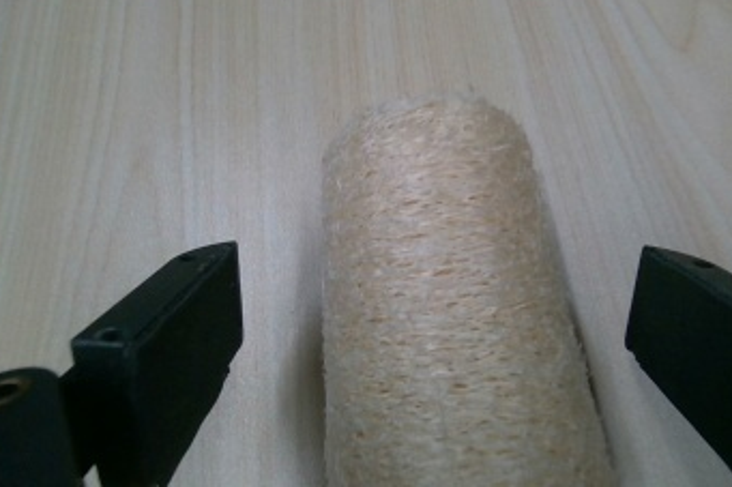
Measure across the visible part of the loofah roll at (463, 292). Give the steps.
True size ~ 4.2 cm
Opposite edges: (325, 295), (564, 290)
Apparent size = sqrt((564 - 325)**2 + (295 - 290)**2) = 239 px
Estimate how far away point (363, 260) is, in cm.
7.9
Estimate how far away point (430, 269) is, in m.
0.07
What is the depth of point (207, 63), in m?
0.15
